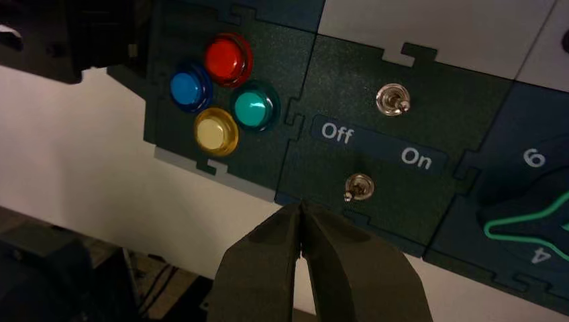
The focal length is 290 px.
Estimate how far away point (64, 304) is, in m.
0.25
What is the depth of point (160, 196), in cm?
33.4
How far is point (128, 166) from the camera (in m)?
0.34
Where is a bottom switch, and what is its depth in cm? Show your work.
Position in the image: (359, 187)
Edge pixels: (345, 188), (374, 188)
Apparent size = 374 - 345 = 29 px
Actual size ~ 1.7 cm
Distance from the camera = focal length * actual size / apparent size = 290 * 1.7 / 29 = 17.0 cm
